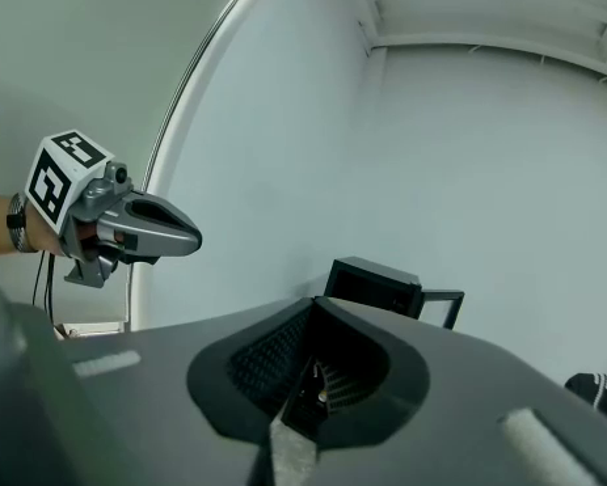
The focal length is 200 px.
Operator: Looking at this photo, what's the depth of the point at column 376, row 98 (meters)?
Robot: I'd say 1.157 m.
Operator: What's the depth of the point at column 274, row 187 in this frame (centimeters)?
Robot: Roughly 88.5 cm.
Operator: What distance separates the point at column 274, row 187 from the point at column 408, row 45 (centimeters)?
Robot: 173.4 cm
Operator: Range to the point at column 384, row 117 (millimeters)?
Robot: Estimated at 1181 mm.
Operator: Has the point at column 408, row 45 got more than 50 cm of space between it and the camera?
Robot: Yes
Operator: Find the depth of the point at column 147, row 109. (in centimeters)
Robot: Approximately 51.1 cm.
